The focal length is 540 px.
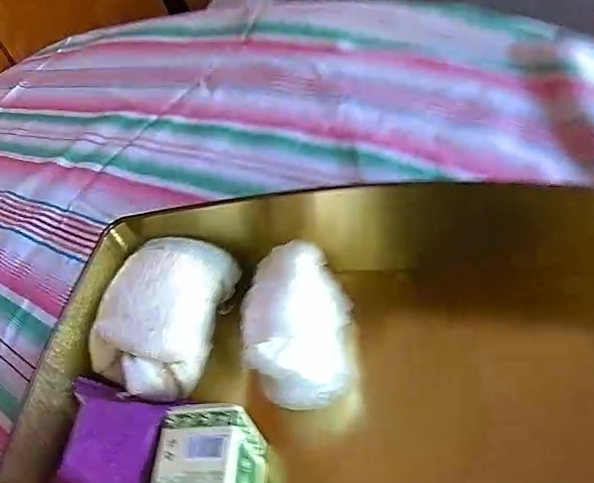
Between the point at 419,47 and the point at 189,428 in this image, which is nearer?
the point at 189,428

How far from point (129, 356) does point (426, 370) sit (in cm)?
12.1

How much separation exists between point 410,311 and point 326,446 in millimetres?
71

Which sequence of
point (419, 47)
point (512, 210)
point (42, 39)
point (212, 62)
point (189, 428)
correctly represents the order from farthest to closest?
point (42, 39), point (212, 62), point (419, 47), point (512, 210), point (189, 428)

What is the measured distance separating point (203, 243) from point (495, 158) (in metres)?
0.166

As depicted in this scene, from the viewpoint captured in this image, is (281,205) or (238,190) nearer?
(281,205)

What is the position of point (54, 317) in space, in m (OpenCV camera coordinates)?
(-0.146, 0.041, 0.297)

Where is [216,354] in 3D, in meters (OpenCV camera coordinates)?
(-0.037, 0.052, 0.241)

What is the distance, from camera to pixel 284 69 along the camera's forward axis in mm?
406

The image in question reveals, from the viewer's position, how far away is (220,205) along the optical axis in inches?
9.33

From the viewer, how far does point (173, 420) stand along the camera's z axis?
187 millimetres

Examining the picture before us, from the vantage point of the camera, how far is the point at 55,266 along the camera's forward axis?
329 mm

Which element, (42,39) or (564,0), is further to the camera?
(42,39)

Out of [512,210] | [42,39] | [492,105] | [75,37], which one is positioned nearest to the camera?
[512,210]

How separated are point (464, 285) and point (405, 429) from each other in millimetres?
73

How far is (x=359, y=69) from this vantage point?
37.9 cm

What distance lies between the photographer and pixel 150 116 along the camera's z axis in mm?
420

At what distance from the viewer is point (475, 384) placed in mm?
201

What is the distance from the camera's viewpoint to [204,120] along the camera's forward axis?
38.9 centimetres

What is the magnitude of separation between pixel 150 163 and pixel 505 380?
27.7 centimetres

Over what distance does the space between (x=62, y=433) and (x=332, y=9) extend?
0.394 metres

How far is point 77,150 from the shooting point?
0.422m

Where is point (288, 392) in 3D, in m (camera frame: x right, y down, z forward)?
(-0.003, 0.058, 0.200)
